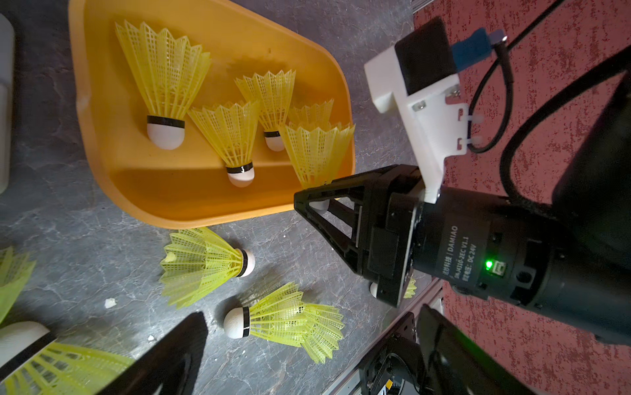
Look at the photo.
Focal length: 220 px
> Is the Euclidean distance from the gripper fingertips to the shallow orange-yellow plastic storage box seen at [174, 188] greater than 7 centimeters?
yes
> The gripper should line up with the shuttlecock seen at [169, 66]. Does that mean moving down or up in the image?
up
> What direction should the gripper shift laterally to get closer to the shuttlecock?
left
